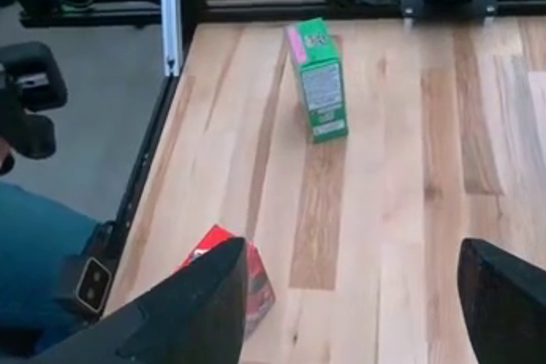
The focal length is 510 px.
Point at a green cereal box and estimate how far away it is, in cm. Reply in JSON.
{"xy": [314, 54], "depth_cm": 52.7}
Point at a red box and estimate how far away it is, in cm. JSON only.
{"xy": [258, 303], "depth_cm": 46.6}
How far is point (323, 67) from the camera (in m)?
0.523
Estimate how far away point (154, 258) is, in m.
0.545
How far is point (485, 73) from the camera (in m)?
0.648
